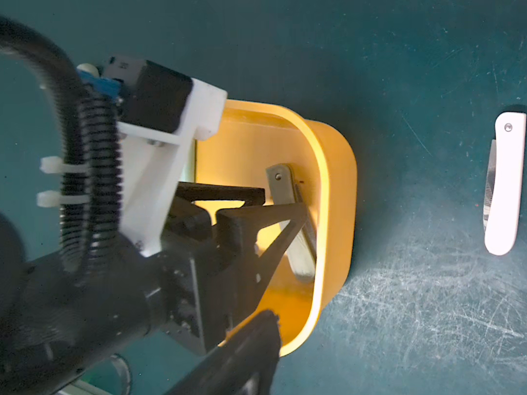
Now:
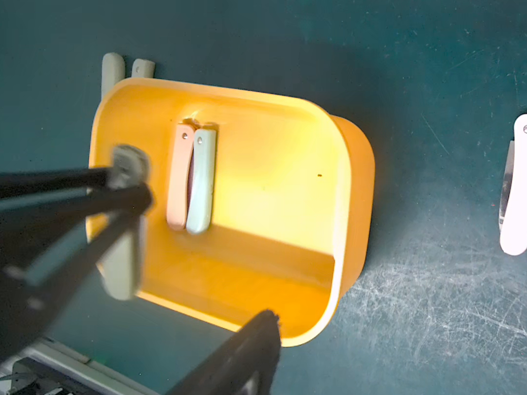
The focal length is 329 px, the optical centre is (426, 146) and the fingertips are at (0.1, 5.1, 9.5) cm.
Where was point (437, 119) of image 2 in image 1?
[418, 120]
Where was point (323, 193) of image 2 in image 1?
[306, 200]
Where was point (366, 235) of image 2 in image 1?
[350, 241]
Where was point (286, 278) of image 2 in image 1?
[269, 288]
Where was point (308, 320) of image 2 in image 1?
[293, 329]
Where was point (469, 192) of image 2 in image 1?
[453, 193]
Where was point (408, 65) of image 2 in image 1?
[387, 66]
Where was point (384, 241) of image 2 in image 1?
[369, 246]
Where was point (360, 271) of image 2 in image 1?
[345, 278]
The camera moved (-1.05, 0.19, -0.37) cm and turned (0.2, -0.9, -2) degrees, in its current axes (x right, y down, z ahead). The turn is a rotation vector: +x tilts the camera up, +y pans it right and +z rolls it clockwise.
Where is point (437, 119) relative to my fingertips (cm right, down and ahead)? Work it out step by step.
Match in image 1: (418, 120)
Lens distortion: small
Without the rotation = (418, 120) rotated by (-0.2, 0.9, 2) degrees = (424, 121)
Disparity in x = 424 - 437 = -13 px
Pixels from centre = 424 - 426 = -2 px
Depth = (focal length * move right - pixels from centre * move ahead) / disparity = (329 * (-1.05) - (-2) * (-0.37)) / (-13) = (-345.45 - 0.74) / (-13) = -346.19 / (-13) = 26.6 cm
Right of the camera ≈ 0.9 cm
Down from the camera ≈ -2.0 cm
Offset = (right, down, depth) - fingertips = (0.9, -2.0, 26.6) - (0.1, 5.1, 9.5) = (0.8, -7.1, 17.1) cm
Between the fingers? no
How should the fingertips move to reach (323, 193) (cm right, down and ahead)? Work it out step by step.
Match in image 1: (306, 200)
Lens distortion: small
Without the rotation = (306, 200) rotated by (-0.2, 0.9, 2) degrees = (310, 197)
Disparity in x = 310 - 323 = -13 px
Pixels from centre = 310 - 426 = -116 px
Depth = (focal length * move right - pixels from centre * move ahead) / disparity = (329 * (-1.05) - (-116) * (-0.37)) / (-13) = (-345.45 - 42.92) / (-13) = -388.37 / (-13) = 29.9 cm
Right of the camera ≈ -9.3 cm
Down from the camera ≈ 4.0 cm
Offset = (right, down, depth) - fingertips = (-9.3, 4.0, 29.9) - (0.1, 5.1, 9.5) = (-9.4, -1.1, 20.4) cm
Between the fingers? no
